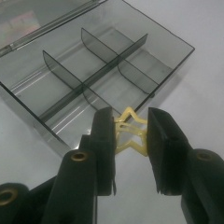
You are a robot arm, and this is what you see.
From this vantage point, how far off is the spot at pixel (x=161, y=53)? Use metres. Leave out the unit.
0.263
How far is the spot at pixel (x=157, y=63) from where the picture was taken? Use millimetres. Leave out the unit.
267
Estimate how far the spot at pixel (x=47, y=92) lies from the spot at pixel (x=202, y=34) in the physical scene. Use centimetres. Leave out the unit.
25.9
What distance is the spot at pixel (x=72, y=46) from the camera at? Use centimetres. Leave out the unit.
25.2
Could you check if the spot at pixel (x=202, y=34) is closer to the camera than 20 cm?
No.
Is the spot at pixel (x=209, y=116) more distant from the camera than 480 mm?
No.
